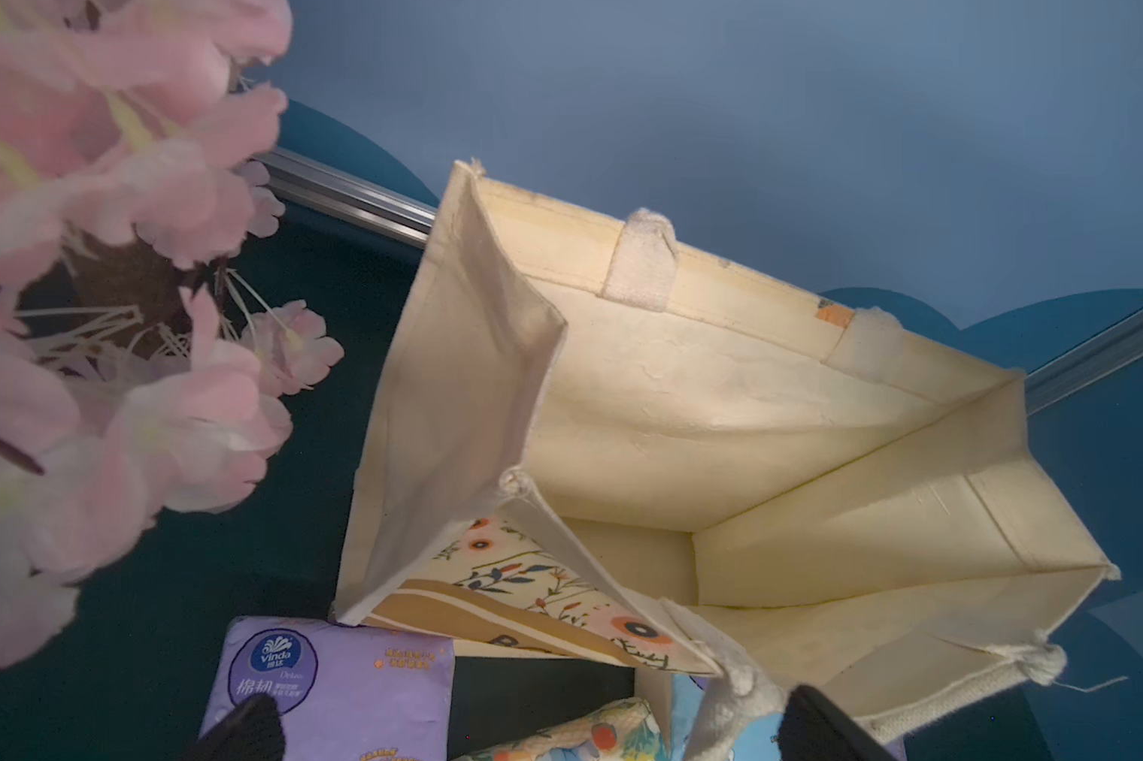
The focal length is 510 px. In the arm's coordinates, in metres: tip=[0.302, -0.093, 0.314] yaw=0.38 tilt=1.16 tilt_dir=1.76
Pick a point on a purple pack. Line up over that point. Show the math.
Purple pack: pixel (336, 703)
Going straight down, the gripper lands at: (361, 754)
Offset right in the picture ≈ -0.018 m
Offset up in the picture ≈ 0.021 m
Picture right, in the arm's axes = (cos(yaw), sin(yaw)) = (cos(0.38), sin(0.38)) = (0.929, 0.371)
Picture up, in the arm's axes = (-sin(yaw), cos(yaw)) = (-0.371, 0.929)
Move = offset right * picture right + offset up * picture up = -0.018 * (0.929, 0.371) + 0.021 * (-0.371, 0.929) = (-0.025, 0.013) m
New position = tip + move = (0.302, -0.093) + (-0.025, 0.013) = (0.277, -0.080) m
Distance to move = sqrt((-0.025)^2 + 0.013^2) = 0.028 m
Lined up before moving (within 0.02 m)? 0.028 >= 0.02, so no
